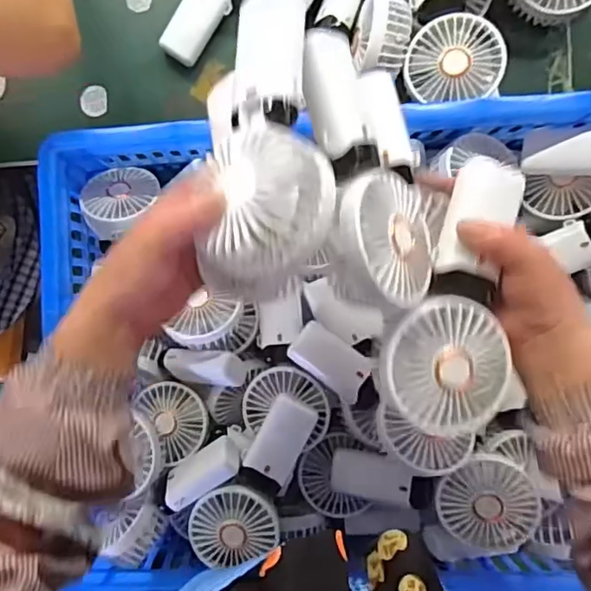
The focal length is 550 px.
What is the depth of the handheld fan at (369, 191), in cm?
37.5
